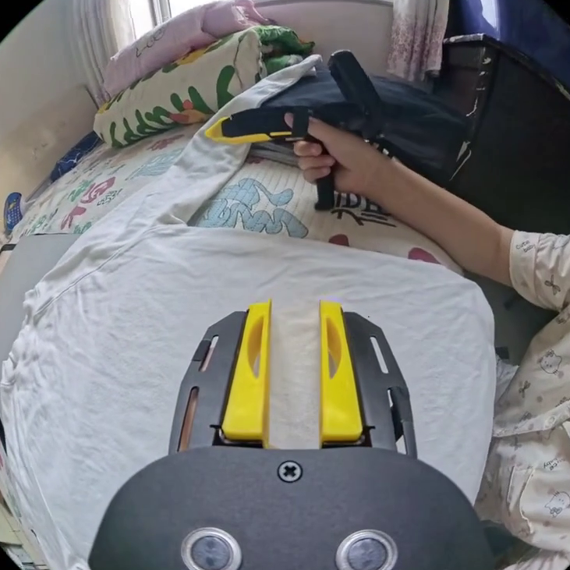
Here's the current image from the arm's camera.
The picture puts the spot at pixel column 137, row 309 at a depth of 26.6 cm.
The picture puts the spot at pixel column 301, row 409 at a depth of 19.1 cm.
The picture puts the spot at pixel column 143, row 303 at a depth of 27.0 cm.
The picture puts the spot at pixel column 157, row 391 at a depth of 20.7 cm.
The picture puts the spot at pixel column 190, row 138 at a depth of 71.4 cm.
